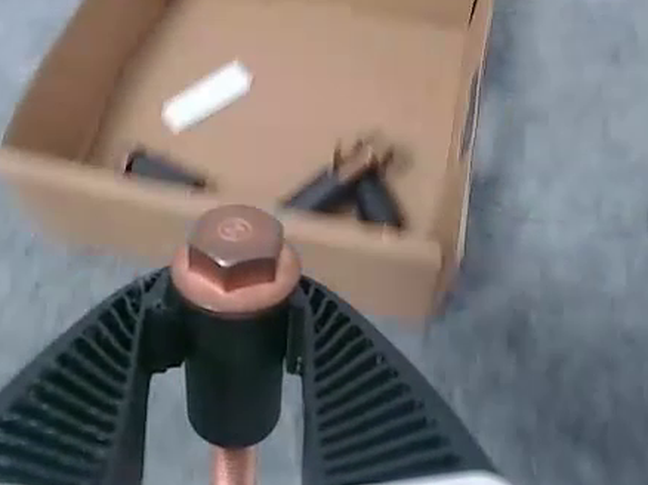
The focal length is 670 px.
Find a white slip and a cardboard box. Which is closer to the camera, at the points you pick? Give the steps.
White slip: pixel (207, 93), depth ~ 37.2 cm
Cardboard box: pixel (79, 195), depth ~ 27.6 cm
Compare the depths: 27.6 < 37.2
Closer: cardboard box
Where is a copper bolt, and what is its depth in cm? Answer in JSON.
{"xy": [234, 258], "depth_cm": 11.1}
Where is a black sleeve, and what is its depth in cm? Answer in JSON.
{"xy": [231, 389], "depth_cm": 12.2}
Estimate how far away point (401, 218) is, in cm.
30.6
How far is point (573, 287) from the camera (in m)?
0.298
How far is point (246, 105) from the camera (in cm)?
36.8
